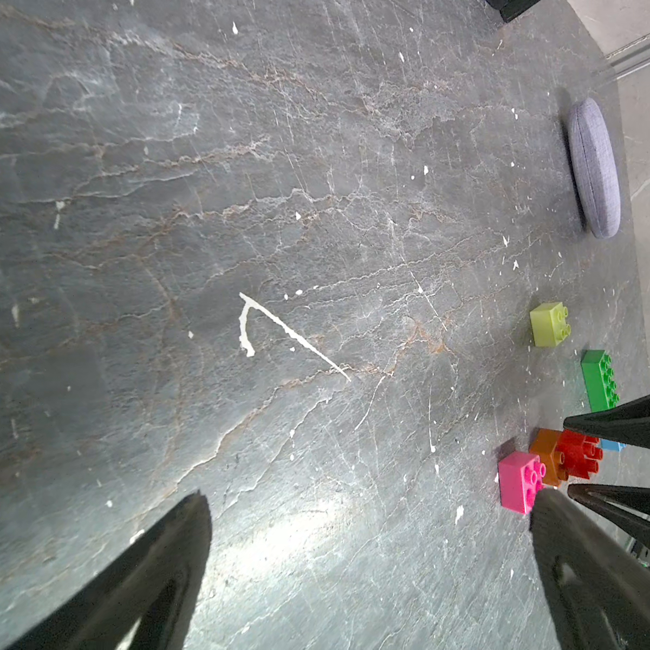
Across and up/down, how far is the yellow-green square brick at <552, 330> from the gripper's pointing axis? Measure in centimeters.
right: 16.3 centimeters, down: 7.5 centimeters

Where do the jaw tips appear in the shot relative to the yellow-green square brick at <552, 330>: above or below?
below

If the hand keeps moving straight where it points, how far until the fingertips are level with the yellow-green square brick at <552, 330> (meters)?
0.223 meters

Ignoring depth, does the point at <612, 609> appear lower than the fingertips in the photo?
yes

